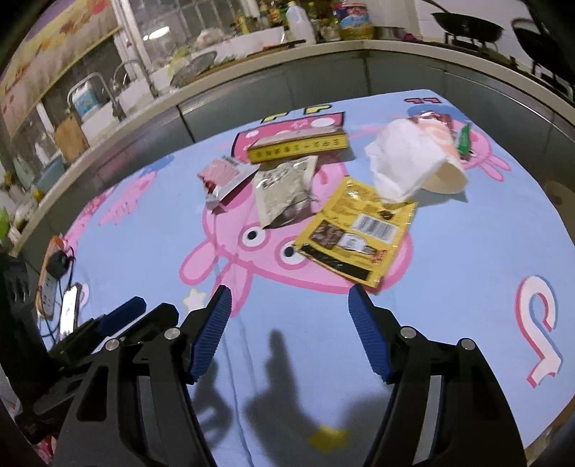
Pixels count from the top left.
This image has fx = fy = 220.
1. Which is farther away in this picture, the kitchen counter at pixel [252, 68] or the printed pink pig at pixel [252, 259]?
kitchen counter
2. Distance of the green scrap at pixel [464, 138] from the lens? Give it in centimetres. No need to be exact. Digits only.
21
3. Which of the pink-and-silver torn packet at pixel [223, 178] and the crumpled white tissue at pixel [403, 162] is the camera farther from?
pink-and-silver torn packet
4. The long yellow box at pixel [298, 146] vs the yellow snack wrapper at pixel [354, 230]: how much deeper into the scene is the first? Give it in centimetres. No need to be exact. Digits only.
6
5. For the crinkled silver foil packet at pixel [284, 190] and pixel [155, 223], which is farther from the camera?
pixel [155, 223]
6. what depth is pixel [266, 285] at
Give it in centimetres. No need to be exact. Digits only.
18
